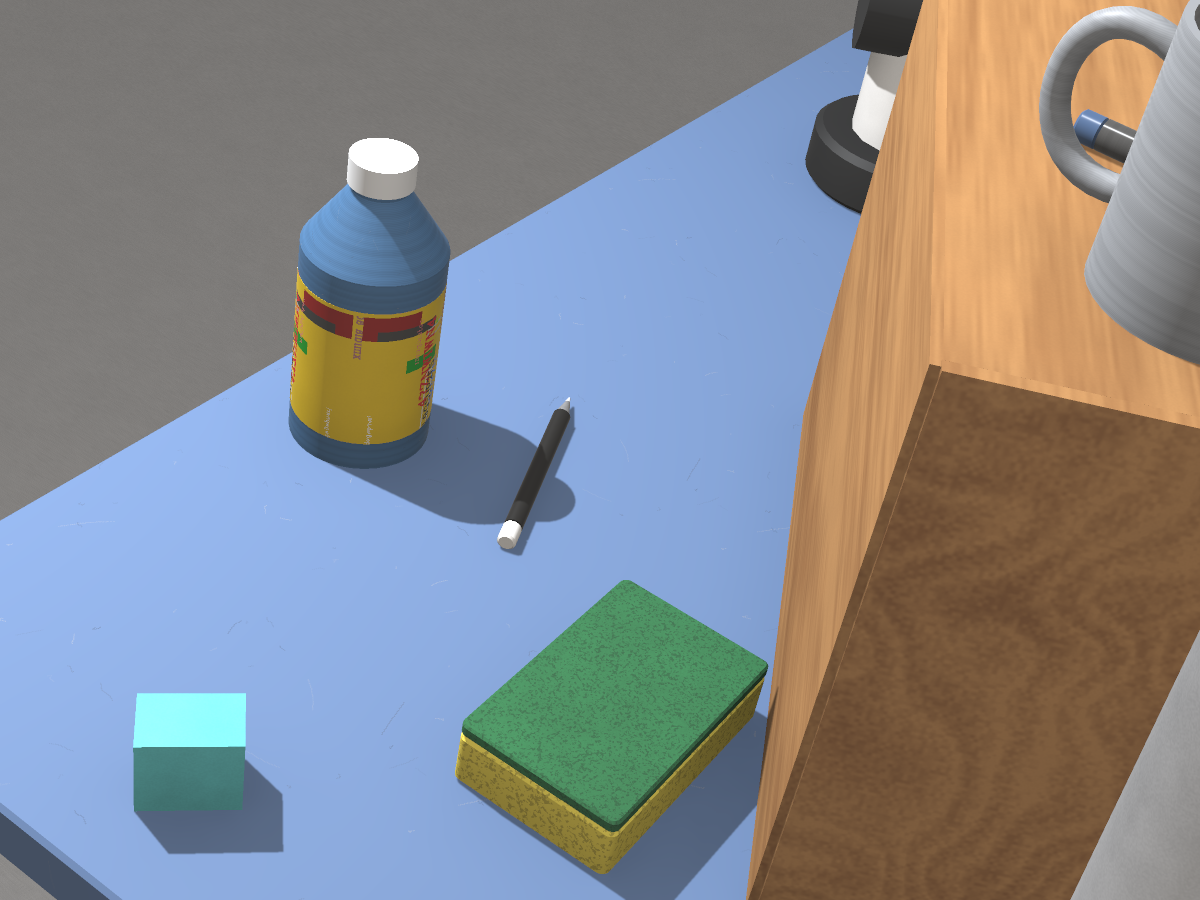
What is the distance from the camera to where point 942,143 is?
61.9 cm

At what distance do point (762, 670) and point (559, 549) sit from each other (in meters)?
0.128

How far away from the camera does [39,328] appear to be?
2.253 metres

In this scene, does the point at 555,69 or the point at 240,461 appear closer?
the point at 240,461

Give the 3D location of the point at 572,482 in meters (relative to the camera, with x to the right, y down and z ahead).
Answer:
(-0.013, 0.016, 0.851)

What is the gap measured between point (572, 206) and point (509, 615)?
0.348 meters

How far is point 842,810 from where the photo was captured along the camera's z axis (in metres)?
0.626

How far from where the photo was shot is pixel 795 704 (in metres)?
0.657

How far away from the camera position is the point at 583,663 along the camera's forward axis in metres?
0.714

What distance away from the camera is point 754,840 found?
69.2 centimetres

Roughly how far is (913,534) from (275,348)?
1.832 metres

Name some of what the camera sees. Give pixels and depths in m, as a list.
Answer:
- sponge (610, 724): 0.691 m
- bottle (368, 315): 0.779 m

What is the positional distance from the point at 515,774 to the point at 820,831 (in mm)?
118

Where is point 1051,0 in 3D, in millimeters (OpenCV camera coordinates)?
(186, -185, 734)

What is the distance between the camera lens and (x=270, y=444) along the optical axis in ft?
2.747

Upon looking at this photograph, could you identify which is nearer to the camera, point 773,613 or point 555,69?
point 773,613

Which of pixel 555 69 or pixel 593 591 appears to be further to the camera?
pixel 555 69

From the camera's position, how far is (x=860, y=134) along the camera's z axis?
1094mm
